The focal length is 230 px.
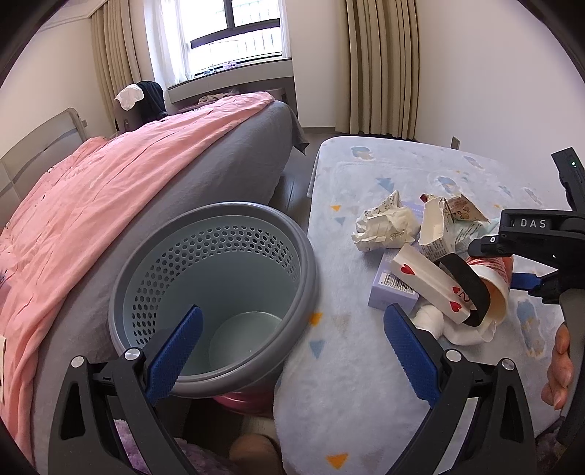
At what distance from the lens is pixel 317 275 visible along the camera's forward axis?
0.224 meters

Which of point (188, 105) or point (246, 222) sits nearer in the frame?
point (246, 222)

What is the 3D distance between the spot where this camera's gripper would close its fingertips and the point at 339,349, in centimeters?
8.1

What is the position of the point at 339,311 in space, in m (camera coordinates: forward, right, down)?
(0.205, 0.043, 0.059)

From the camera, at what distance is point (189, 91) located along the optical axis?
1.801m

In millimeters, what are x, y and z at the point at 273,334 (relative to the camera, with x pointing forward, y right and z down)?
(174, -17, 69)

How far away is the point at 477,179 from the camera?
0.371m

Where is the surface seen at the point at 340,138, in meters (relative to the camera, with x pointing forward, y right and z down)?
(0.539, 0.126, -0.296)

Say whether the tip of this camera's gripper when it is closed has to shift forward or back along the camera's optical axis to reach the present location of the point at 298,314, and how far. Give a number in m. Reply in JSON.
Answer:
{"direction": "forward", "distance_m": 0.056}

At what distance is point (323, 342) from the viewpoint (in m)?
0.185

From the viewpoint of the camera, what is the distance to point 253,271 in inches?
15.30

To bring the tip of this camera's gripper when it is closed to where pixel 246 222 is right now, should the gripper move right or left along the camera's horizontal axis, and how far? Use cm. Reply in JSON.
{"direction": "left", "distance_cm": 6.9}

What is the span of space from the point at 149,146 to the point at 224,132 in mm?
223

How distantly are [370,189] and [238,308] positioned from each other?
0.352m

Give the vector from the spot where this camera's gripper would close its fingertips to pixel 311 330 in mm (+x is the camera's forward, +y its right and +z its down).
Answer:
(63, 16, 39)

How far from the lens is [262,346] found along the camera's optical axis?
16.5 cm

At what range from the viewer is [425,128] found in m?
1.369

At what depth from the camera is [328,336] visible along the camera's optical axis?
189 millimetres

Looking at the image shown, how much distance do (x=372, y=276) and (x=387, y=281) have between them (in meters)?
0.043

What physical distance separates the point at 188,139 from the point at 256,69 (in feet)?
6.011

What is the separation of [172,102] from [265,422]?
9.467 ft

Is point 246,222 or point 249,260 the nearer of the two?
point 246,222

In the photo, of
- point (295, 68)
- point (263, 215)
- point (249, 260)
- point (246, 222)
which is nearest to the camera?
point (263, 215)

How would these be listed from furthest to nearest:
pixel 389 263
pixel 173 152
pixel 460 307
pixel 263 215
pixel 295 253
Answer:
pixel 173 152 → pixel 263 215 → pixel 295 253 → pixel 389 263 → pixel 460 307

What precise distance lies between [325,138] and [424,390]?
199.5cm

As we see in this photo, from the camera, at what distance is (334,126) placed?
1822mm

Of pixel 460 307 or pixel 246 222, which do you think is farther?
pixel 246 222
